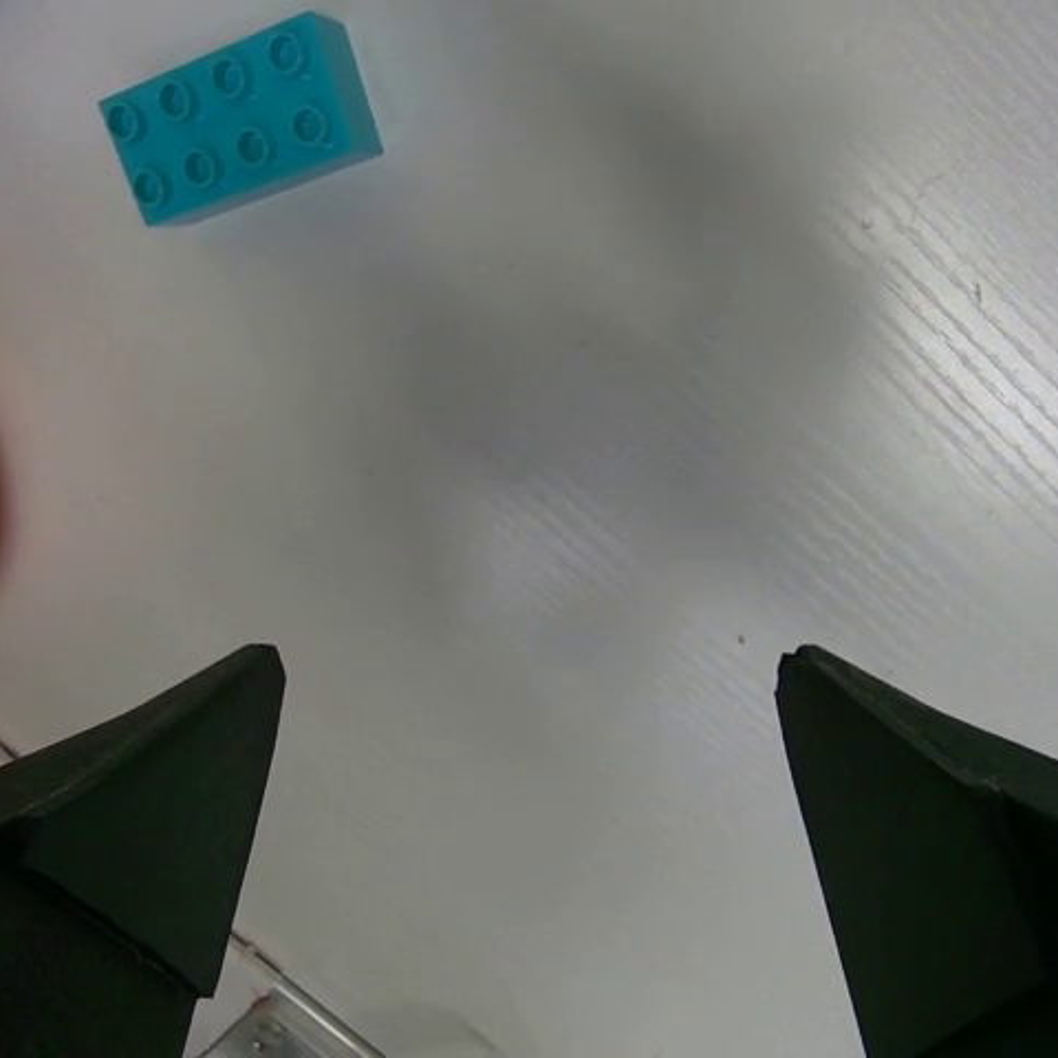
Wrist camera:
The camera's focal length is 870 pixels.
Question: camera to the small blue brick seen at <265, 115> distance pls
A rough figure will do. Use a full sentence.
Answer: The z-distance from the camera to the small blue brick seen at <265, 115> is 21 cm.

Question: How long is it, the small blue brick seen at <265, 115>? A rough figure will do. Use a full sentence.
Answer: The longest side of the small blue brick seen at <265, 115> is approximately 7 cm.

